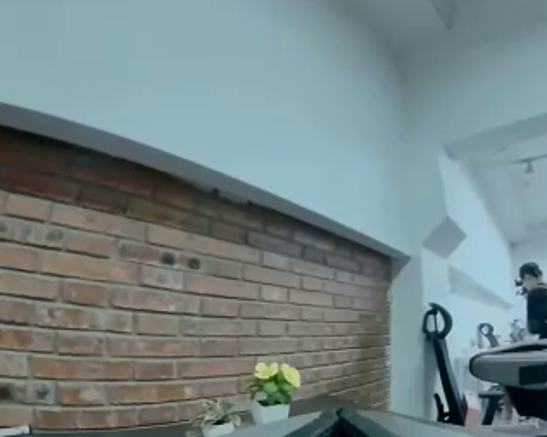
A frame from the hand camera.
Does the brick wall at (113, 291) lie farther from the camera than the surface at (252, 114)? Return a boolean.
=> False
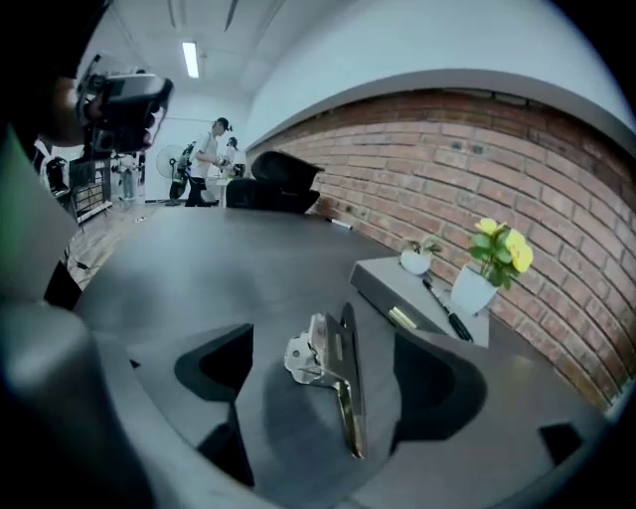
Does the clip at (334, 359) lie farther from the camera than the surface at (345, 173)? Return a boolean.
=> False
